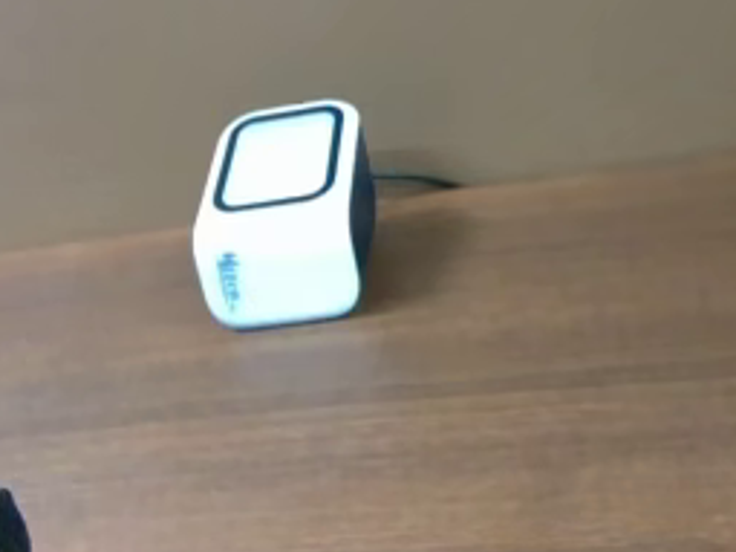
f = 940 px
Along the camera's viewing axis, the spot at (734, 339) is 0.421 metres out.
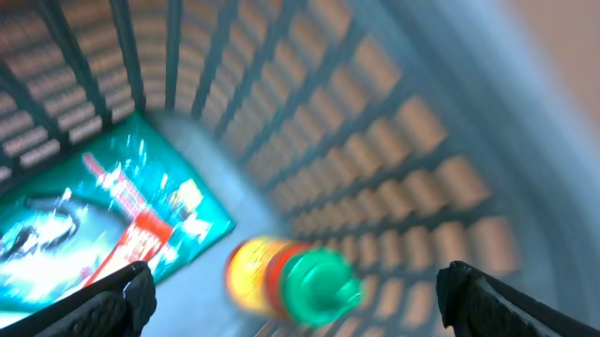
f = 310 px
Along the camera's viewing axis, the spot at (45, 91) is 0.191 metres out.
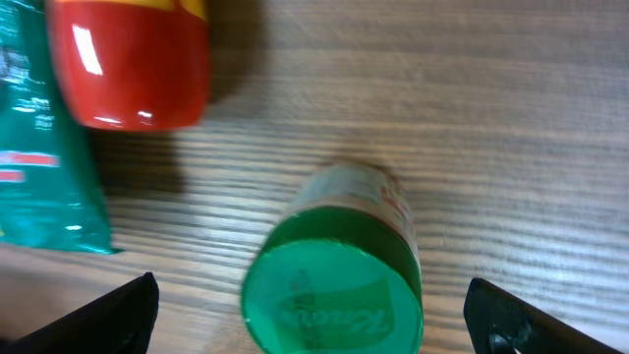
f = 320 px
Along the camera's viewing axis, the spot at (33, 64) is 0.145 metres out.
